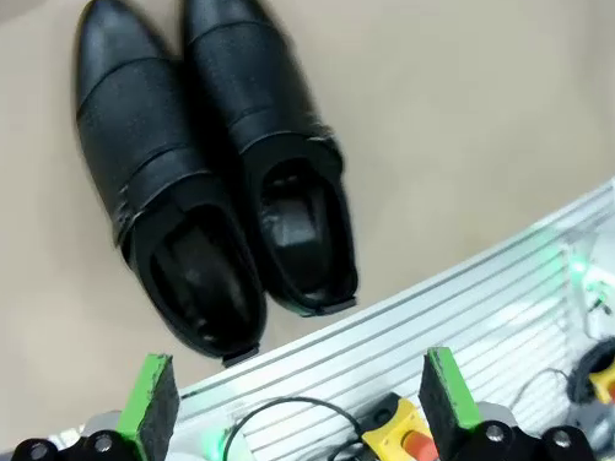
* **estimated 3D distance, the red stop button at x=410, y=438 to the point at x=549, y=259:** 14.4 inches
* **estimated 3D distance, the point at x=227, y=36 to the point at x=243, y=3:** 1.3 inches
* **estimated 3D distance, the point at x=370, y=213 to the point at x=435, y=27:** 7.4 inches
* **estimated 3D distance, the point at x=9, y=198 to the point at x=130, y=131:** 5.0 inches
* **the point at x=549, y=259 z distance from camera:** 25.7 inches
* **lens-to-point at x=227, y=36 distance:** 10.8 inches
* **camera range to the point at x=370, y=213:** 15.1 inches
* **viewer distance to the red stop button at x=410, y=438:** 20.7 inches
